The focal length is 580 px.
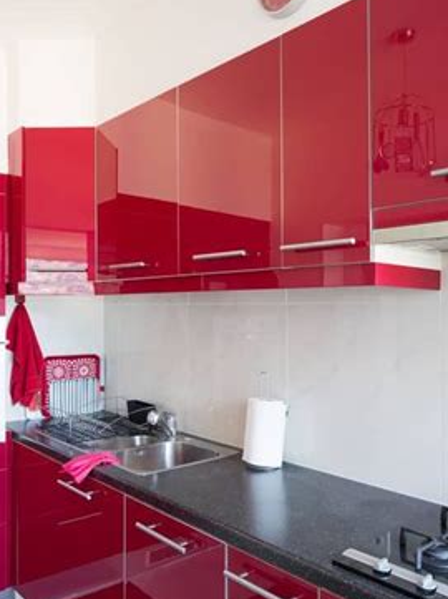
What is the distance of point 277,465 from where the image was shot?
1.97 metres

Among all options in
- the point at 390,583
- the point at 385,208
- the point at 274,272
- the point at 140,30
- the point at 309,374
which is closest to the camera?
the point at 390,583

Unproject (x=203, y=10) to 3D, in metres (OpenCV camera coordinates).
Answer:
(-0.07, -1.02, 2.03)

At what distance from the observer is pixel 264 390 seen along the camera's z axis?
2.16 metres

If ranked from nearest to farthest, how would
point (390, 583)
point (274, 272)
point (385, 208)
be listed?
point (390, 583), point (385, 208), point (274, 272)

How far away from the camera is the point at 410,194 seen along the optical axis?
132cm

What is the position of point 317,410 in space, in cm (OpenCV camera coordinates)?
(32, 37, 195)

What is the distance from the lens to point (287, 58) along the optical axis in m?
1.63

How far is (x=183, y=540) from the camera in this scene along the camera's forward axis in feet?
5.25

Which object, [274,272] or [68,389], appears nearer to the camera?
[274,272]

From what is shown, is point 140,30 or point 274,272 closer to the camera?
point 274,272

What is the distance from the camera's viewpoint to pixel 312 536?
1.39m

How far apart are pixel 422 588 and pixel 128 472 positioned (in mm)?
1090

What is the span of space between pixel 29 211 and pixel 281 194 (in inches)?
52.7

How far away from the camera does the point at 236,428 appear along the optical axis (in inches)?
90.3

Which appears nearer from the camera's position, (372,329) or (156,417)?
(372,329)

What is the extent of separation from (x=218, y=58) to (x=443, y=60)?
922 mm

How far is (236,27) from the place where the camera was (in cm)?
189

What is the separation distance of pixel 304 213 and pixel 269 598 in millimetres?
955

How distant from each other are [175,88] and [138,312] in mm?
1169

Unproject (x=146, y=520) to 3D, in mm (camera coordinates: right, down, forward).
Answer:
(-229, 657, 1743)

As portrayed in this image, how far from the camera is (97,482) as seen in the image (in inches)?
78.0

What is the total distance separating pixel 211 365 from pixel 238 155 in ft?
3.17
